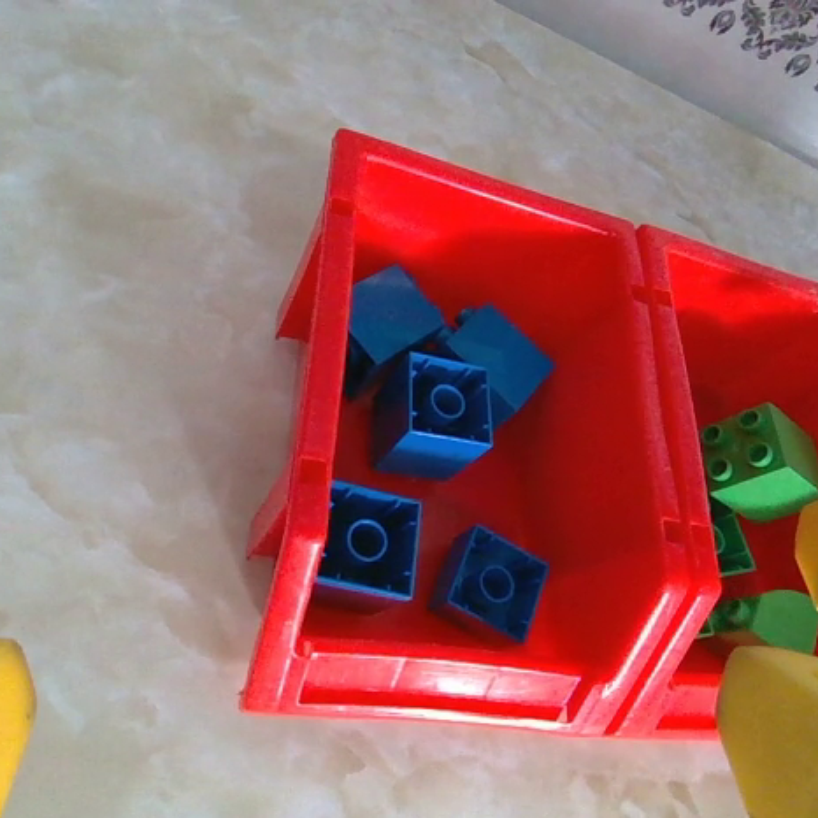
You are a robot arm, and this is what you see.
To push the blue lego at column 488, row 587 away from the green lego at column 760, row 457, should I put my hand on the left or right side of the blue lego at column 488, row 587, as seen from the camera?
Right.
If the gripper ignored the item closer to the image's top edge, which of the blue lego at column 488, row 587 or the green lego at column 760, row 457 would it pick?
The blue lego.
To increase the gap between the blue lego at column 488, row 587 and the green lego at column 760, row 457 by moving only the blue lego at column 488, row 587, do I sweep it left or right in the image?
Left.
To slide the long translucent red plastic tray at column 667, row 332 away from the centre of the photo, which side of it should you push on, right or left?
Left.
